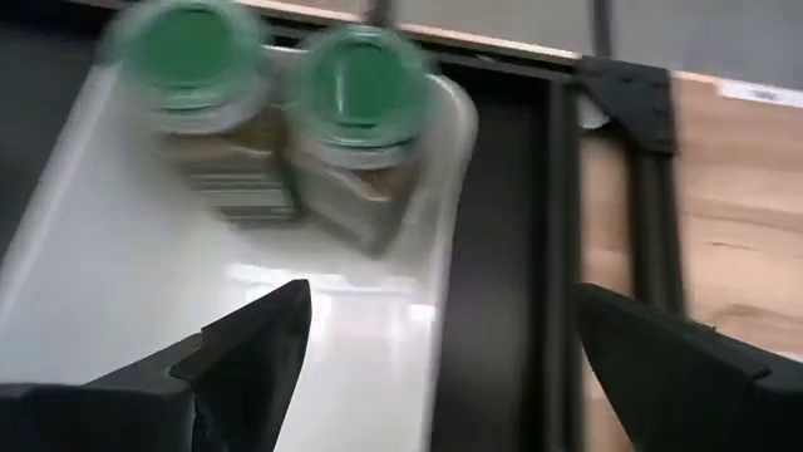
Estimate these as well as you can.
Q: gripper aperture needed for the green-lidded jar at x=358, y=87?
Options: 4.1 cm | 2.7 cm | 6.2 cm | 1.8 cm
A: 4.1 cm
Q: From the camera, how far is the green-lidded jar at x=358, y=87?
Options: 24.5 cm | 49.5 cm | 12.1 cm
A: 12.1 cm
